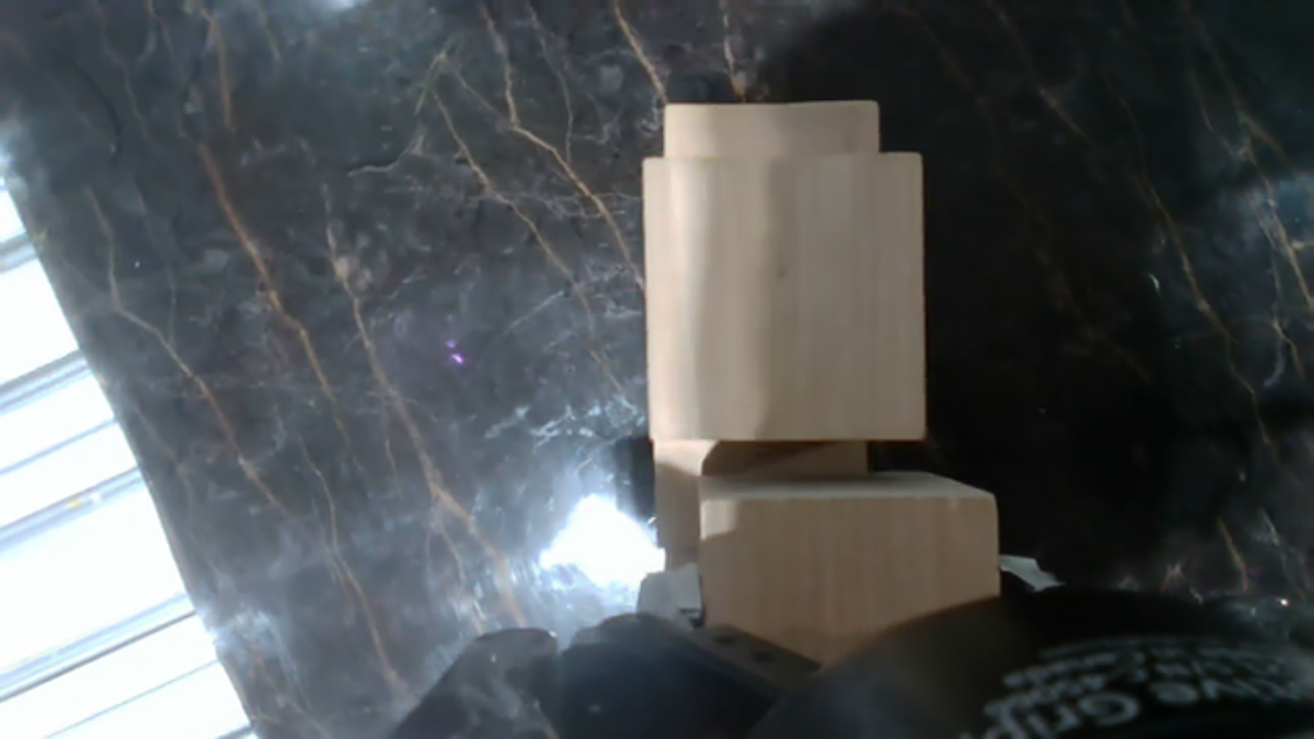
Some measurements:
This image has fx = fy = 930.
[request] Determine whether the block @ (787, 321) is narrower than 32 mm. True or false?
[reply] false
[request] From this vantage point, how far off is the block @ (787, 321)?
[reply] The block @ (787, 321) sits about 0.194 m away.
